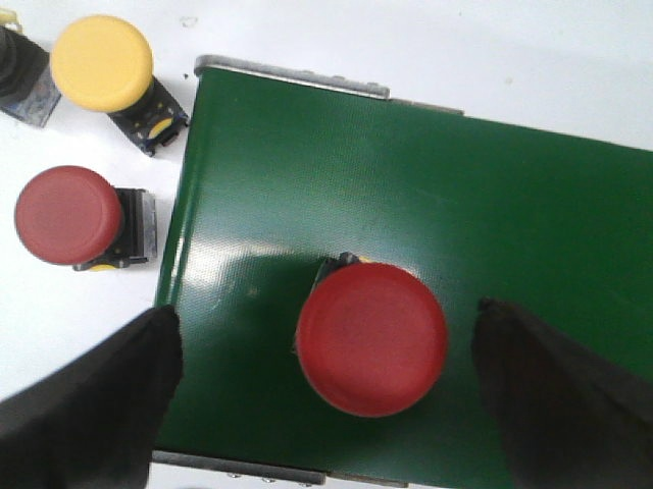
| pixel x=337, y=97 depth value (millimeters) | 206 |
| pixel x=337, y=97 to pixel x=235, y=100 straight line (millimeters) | 42 |
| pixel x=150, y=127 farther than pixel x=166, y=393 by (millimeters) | 122 |
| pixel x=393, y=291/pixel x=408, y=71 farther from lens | pixel x=408, y=71 |
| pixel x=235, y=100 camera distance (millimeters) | 203 |
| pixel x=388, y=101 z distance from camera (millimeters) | 208 |
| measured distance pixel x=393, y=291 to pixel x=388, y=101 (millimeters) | 112 |
